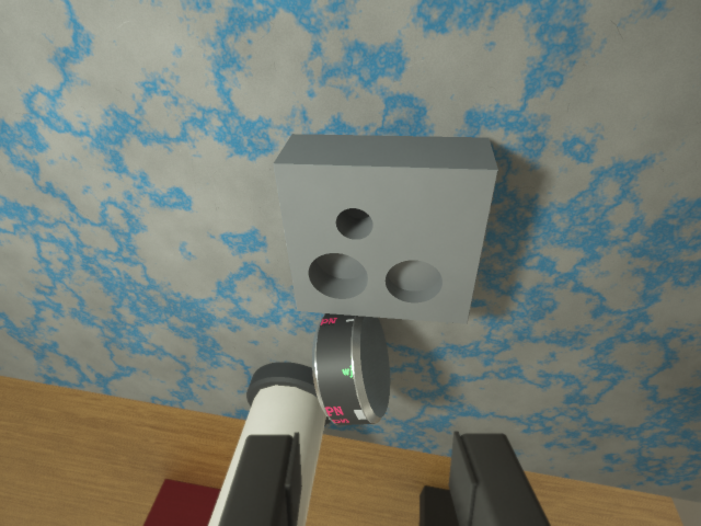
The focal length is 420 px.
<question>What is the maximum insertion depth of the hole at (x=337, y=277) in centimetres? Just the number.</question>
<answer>2.0</answer>
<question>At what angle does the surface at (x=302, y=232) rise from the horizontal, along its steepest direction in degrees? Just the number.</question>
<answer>0</answer>
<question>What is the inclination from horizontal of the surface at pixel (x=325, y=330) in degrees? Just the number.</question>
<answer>86</answer>
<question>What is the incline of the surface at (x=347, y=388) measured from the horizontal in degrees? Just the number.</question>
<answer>30</answer>
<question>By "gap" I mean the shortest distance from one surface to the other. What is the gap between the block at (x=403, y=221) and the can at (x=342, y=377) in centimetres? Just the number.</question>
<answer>0.6</answer>
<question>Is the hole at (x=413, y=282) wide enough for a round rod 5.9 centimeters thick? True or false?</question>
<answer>false</answer>
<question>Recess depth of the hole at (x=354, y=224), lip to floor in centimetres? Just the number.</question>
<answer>2.3</answer>
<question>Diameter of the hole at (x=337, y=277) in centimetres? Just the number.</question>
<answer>3.8</answer>
